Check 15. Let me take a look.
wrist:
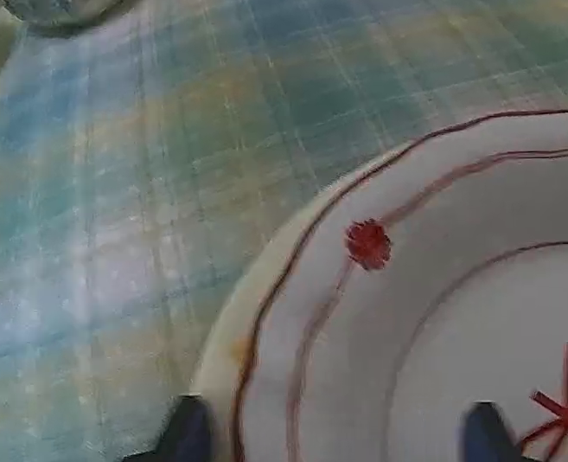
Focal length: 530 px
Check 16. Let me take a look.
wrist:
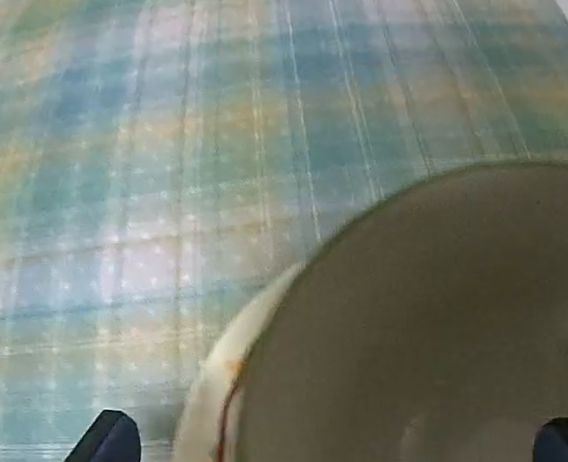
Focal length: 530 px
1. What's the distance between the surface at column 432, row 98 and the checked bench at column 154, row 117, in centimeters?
around 16.8cm
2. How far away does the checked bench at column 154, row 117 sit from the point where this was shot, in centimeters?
around 31.4cm
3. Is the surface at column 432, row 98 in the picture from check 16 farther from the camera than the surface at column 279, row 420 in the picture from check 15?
yep
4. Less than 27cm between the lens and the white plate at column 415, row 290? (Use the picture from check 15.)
yep
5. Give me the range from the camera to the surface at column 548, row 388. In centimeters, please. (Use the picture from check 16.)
around 12.6cm
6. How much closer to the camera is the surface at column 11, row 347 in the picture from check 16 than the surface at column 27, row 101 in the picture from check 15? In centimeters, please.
5.8cm
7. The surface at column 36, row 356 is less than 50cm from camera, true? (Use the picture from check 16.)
yep
